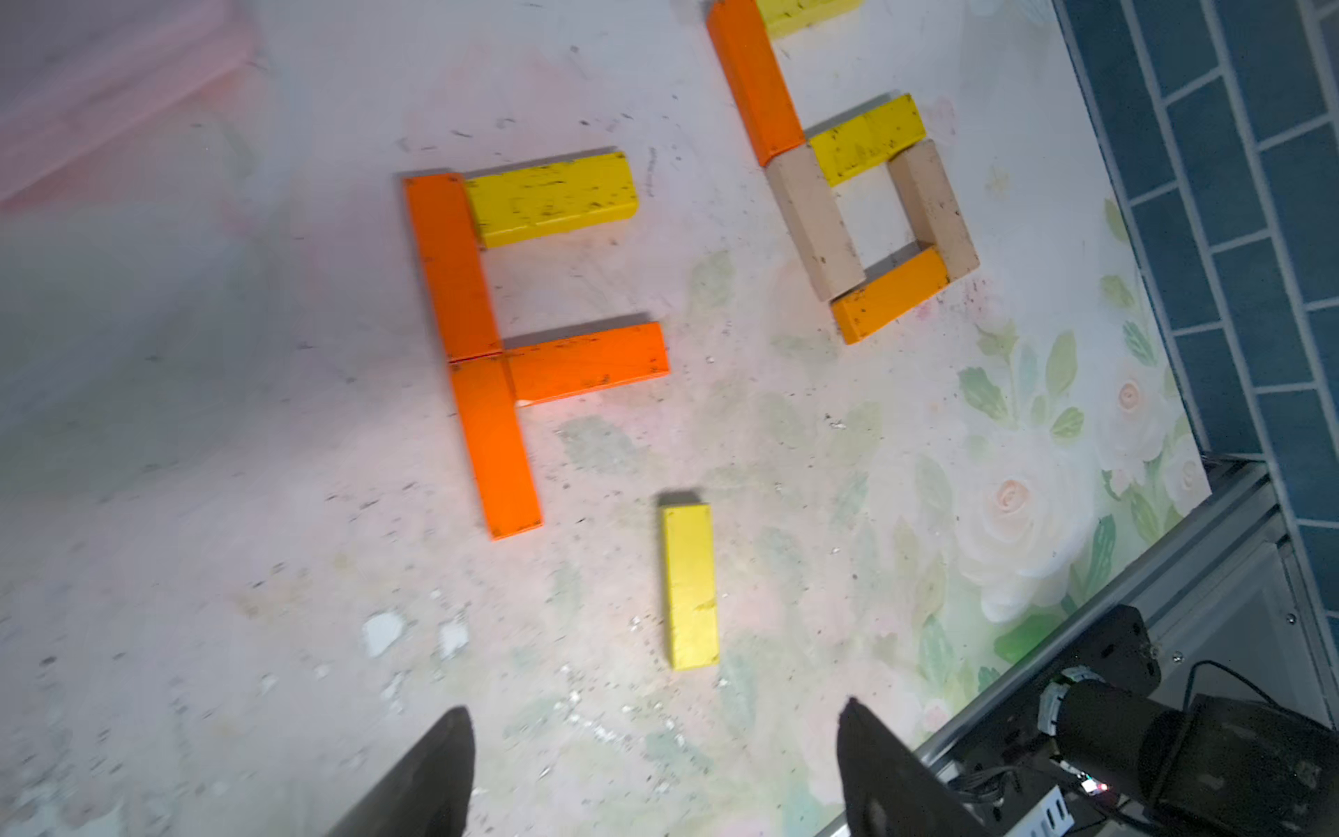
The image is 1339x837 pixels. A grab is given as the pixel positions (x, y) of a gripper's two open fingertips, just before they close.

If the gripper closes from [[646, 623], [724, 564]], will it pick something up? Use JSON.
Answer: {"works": true}

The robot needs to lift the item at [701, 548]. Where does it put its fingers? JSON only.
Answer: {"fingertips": [[645, 586], [723, 575]]}

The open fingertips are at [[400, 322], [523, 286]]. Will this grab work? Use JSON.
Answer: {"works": true}

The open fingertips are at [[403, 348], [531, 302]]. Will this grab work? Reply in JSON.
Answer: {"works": true}

